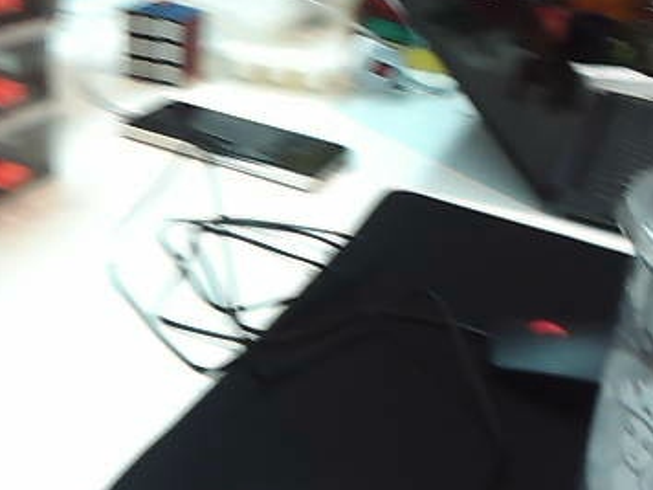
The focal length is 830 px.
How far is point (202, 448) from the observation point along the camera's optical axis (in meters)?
0.33

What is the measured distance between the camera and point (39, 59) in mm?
467

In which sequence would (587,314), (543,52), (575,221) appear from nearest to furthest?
(587,314), (575,221), (543,52)

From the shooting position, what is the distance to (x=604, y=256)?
1.735 feet

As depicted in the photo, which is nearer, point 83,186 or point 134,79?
point 83,186

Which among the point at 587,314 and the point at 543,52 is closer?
the point at 587,314

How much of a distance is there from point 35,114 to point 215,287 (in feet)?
0.51

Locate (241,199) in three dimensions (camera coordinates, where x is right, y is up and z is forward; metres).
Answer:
(-0.056, 0.030, 0.541)

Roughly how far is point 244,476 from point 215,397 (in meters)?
0.05

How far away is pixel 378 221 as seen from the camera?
0.53 m

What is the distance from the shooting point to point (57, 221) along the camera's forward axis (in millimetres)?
483

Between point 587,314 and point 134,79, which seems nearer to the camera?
point 587,314

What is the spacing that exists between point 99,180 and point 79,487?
0.881 ft

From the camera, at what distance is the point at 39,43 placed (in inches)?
18.20

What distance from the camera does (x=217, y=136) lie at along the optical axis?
1.978ft

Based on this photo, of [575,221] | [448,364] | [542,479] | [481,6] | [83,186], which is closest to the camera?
[542,479]

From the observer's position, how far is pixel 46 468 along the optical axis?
0.32m

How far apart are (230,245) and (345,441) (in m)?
0.17

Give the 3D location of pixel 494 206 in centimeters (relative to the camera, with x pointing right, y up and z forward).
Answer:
(11.6, 2.7, 58.7)

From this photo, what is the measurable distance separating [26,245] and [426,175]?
0.967ft

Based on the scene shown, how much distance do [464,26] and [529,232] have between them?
0.584 feet

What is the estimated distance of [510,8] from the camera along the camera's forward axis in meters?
0.76

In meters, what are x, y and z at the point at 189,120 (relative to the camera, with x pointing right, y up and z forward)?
(-0.104, 0.095, 0.625)
